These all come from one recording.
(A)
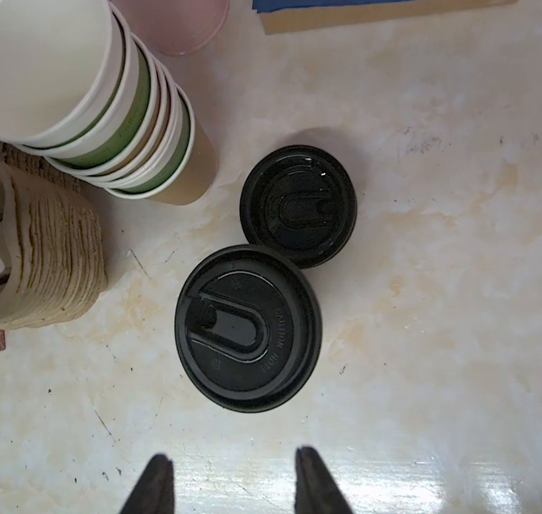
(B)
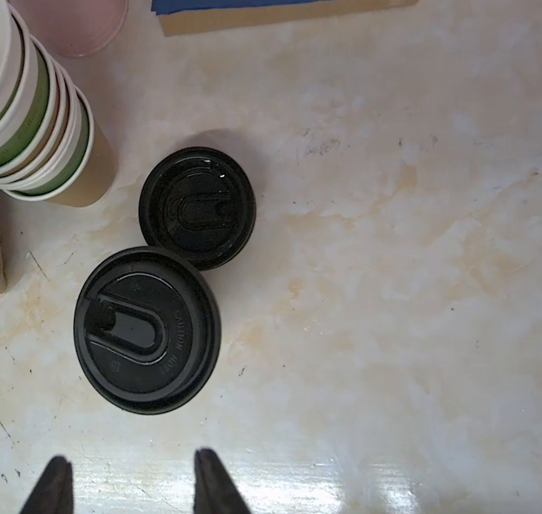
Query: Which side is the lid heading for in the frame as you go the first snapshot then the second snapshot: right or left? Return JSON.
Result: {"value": "left"}
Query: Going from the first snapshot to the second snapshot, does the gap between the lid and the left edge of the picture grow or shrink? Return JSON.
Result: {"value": "shrink"}
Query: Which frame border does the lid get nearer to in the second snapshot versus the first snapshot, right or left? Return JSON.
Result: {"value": "left"}
